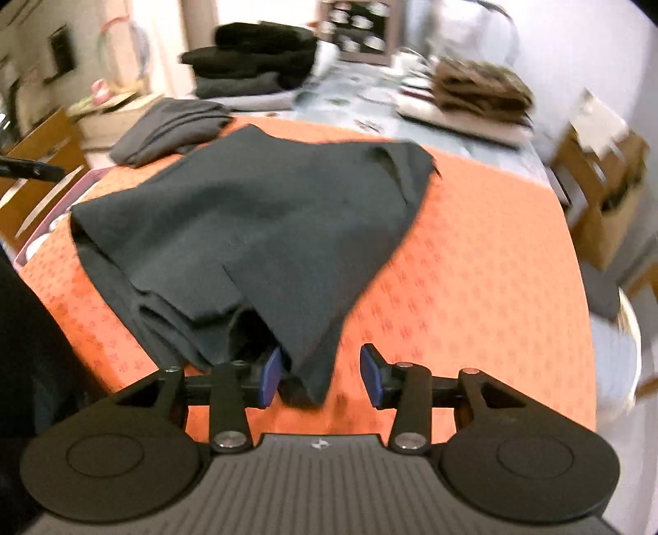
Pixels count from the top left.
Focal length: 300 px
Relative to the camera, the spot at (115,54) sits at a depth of 199.1 cm.
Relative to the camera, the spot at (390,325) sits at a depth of 27.4 cm.
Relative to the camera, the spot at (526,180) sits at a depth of 41.8 cm.
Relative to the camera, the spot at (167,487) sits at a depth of 3.9 cm.
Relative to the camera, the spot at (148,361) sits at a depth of 24.9 cm.
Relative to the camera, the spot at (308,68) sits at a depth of 56.5 cm.
